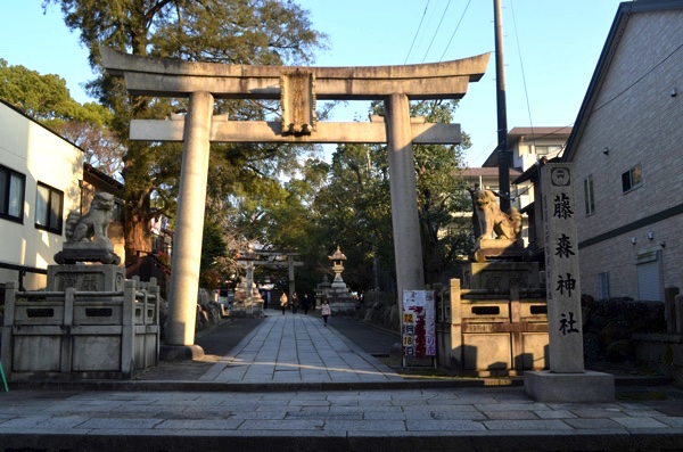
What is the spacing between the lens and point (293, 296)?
2206 inches

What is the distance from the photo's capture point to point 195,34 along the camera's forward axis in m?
23.3

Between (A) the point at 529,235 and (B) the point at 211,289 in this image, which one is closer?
(A) the point at 529,235

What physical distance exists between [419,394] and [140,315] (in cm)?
590

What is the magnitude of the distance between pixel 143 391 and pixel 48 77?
32172 millimetres

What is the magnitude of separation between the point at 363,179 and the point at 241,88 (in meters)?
17.6

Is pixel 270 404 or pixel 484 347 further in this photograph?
pixel 484 347

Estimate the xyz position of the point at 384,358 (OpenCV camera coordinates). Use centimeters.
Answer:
(107, 332, 1598)

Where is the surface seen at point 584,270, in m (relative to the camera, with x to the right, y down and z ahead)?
(9.23, 1.69, 24.11)

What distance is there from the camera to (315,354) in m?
17.0

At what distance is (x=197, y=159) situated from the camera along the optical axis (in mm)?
15789

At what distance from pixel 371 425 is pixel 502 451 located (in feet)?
5.47

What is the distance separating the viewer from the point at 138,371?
12570 mm

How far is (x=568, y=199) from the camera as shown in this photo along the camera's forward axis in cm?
1037

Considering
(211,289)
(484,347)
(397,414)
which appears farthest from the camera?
(211,289)

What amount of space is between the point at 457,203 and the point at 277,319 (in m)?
17.5

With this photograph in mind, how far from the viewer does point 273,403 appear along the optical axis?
10.0 m

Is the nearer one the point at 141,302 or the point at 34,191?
the point at 141,302

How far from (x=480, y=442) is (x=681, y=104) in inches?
510

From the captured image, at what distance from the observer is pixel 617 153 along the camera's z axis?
20703mm

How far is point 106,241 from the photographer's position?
1385 centimetres

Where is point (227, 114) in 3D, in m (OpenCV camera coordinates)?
(-3.06, -2.99, 17.00)

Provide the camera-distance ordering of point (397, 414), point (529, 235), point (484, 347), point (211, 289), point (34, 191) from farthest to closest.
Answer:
1. point (211, 289)
2. point (529, 235)
3. point (34, 191)
4. point (484, 347)
5. point (397, 414)
